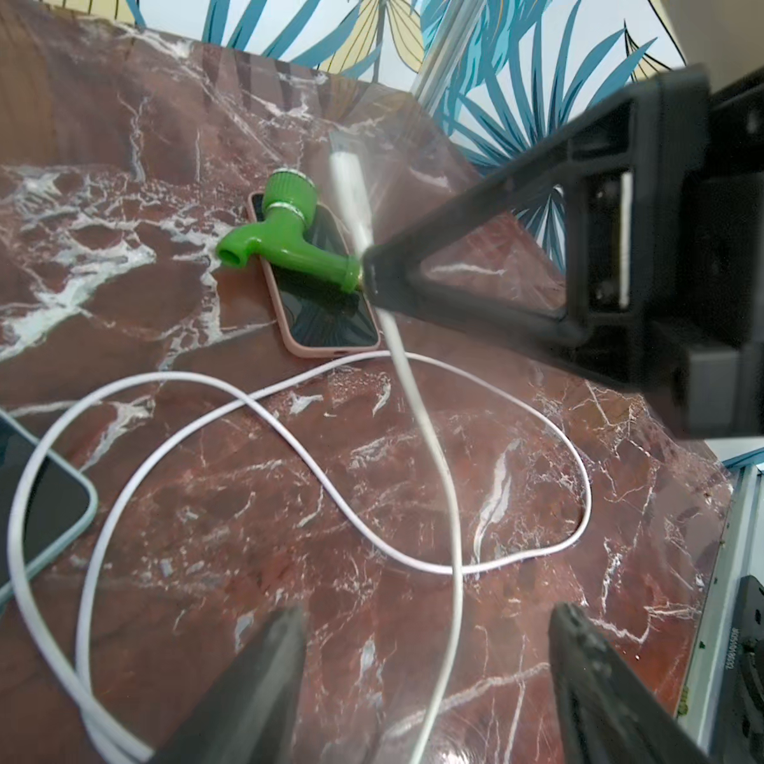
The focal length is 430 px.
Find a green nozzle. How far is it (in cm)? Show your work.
Pixel: (274, 237)
Endpoints: (287, 268), (306, 178)
Apparent size = sqrt((306 - 287)^2 + (268 - 178)^2) = 92 px
Actual size ≈ 6.9 cm
Distance = focal length * actual size / apparent size = 430 * 6.9 / 92 = 32.2 cm
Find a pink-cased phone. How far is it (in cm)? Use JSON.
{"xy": [295, 346], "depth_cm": 29.0}
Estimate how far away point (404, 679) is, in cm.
22.2
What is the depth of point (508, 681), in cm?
24.9
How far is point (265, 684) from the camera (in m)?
0.073
